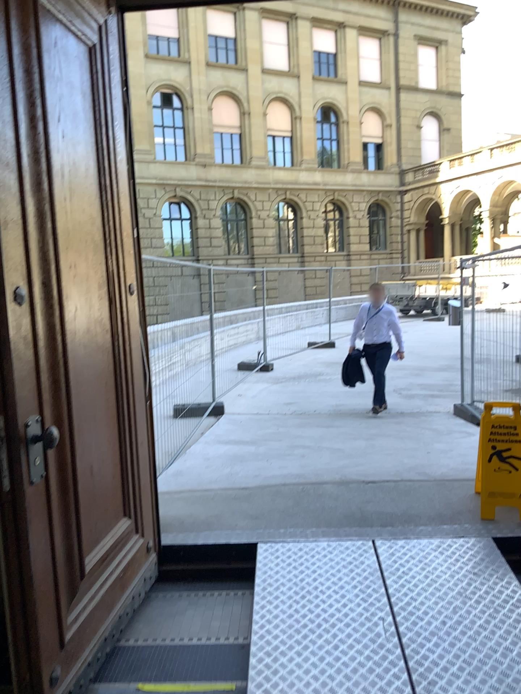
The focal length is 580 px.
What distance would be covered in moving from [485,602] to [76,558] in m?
1.71

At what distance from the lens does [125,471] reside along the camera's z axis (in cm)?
269

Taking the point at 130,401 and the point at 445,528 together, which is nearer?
the point at 130,401

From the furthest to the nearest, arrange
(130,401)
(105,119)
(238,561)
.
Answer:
(238,561) > (130,401) > (105,119)

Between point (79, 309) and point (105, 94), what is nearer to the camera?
point (79, 309)

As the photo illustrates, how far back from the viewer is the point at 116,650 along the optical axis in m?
2.45

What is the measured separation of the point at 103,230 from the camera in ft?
8.03

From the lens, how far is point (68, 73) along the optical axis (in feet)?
7.16

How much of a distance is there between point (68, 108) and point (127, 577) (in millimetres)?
1990

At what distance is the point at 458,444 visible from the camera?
4.73 meters

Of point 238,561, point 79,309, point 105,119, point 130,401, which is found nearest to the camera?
point 79,309

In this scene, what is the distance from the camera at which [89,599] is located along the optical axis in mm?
2203

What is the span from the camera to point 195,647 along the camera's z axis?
2.44m

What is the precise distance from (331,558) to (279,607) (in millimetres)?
439

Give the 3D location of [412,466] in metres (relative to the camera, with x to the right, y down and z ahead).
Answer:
(1.12, 0.93, 4.22)

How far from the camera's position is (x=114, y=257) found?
8.46 feet

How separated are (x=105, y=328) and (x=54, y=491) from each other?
2.52 ft

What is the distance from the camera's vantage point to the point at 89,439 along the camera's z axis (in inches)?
89.1

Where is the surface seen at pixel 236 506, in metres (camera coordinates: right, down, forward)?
(-0.14, 1.04, 3.58)

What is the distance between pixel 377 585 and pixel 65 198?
6.96ft

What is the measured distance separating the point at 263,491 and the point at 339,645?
1.61 m

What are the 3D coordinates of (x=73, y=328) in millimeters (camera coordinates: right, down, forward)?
(-692, -42, 2148)

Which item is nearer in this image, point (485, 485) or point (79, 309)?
point (79, 309)
